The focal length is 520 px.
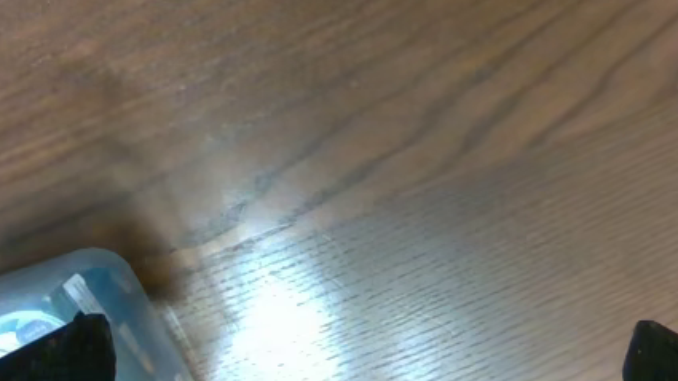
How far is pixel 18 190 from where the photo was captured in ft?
0.812

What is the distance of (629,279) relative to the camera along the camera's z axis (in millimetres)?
270

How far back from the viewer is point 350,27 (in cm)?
22.7

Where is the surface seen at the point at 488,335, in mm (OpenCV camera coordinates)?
(82, 79, 279)

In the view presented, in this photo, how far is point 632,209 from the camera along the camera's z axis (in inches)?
10.15

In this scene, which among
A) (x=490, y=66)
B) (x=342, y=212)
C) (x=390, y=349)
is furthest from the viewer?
(x=390, y=349)

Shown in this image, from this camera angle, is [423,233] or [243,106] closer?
[243,106]

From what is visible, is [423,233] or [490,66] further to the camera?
[423,233]

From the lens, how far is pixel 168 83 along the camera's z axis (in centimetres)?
23.3

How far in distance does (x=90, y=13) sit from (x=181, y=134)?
63 mm

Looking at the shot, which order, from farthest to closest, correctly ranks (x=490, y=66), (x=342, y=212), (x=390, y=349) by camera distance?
1. (x=390, y=349)
2. (x=342, y=212)
3. (x=490, y=66)

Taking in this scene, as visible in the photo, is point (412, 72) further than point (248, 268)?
No

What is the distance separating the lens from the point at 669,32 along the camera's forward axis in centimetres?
23.0

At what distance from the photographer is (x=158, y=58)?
0.230m

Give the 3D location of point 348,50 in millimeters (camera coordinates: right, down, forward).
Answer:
(5, -63, 230)

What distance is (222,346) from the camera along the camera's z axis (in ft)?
0.909

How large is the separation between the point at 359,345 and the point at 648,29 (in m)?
0.212

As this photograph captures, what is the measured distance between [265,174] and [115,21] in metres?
0.092

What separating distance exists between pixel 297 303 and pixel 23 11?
0.594ft

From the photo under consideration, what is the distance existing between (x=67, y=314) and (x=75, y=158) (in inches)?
2.85

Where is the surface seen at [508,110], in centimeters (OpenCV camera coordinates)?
(8.0, -3.8, 24.0)

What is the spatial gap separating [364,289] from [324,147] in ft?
0.255

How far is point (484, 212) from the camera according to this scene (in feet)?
0.841
